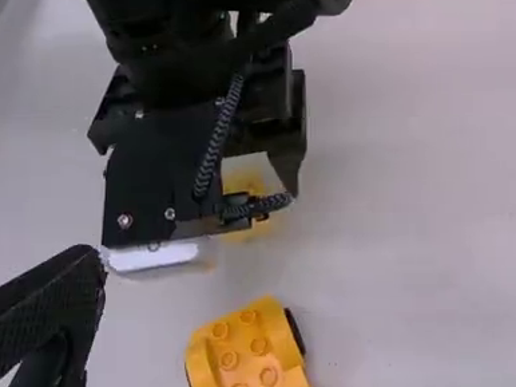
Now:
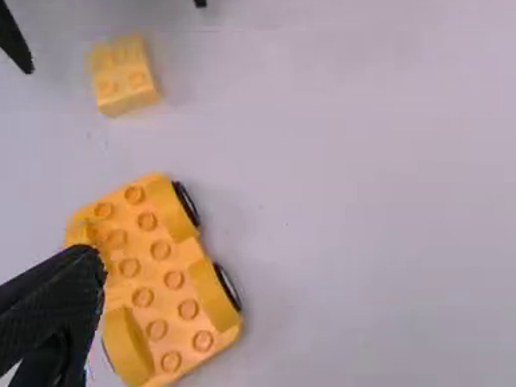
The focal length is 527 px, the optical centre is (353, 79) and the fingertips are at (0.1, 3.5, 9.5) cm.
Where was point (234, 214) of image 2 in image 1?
[338, 347]
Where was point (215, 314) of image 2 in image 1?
out of view
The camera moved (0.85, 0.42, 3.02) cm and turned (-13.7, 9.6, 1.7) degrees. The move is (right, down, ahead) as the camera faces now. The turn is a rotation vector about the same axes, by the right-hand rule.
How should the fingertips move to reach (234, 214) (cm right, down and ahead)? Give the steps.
Match in image 1: (338, 347)
Lens distortion: small
With the camera's turn undone = (338, 347) rotated by (13.7, -9.6, -1.7) degrees = (259, 208)
Disparity in x = 259 - 234 = 25 px
Pixels from centre = 259 - 353 = -94 px
Depth = (focal length * move right - pixels from centre * move ahead) / disparity = (527 * 0.85 - (-94) * 3.02) / 25 = (447.95 - (-283.88)) / 25 = 731.83 / 25 = 29.3 cm
Right of the camera = (x - centre x) * depth / focal length = (234 - 353) * 29.3 / 527 = -6.6 cm
Down from the camera = (y - centre y) * depth / focal length = (214 - 79) * 29.3 / 527 = 7.5 cm
Offset = (right, down, depth) - fingertips = (-6.6, 7.5, 29.3) - (0.1, 3.5, 9.5) = (-6.7, 4.0, 19.8) cm
Between the fingers? no
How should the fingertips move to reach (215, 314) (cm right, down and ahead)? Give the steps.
Match in image 1: out of view, so can't triangulate
Depth by eye ~ 24.6 cm
Right of the camera = (x - centre x) * depth / focal length = (215 - 353) * 24.6 / 527 = -6.4 cm
Down from the camera = (y - centre y) * depth / focal length = (314 - 79) * 24.6 / 527 = 11.0 cm
Offset = (right, down, depth) - fingertips = (-6.4, 11.0, 24.6) - (0.1, 3.5, 9.5) = (-6.5, 7.5, 15.1) cm
Between the fingers? no
